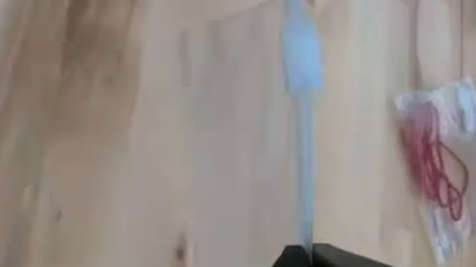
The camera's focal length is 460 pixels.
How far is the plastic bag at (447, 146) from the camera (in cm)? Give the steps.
Physical size ≈ 15.4 cm
Edges: (433, 91), (470, 236)
Size in the image = √((470 − 433)² + (236 − 91)²) = 150 px
Distance from the camera = focal length × physical size ÷ size in the image = 460 × 15.4 ÷ 150 = 47.2 cm
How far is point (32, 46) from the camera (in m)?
0.234
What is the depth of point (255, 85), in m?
0.319
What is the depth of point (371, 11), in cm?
40.6
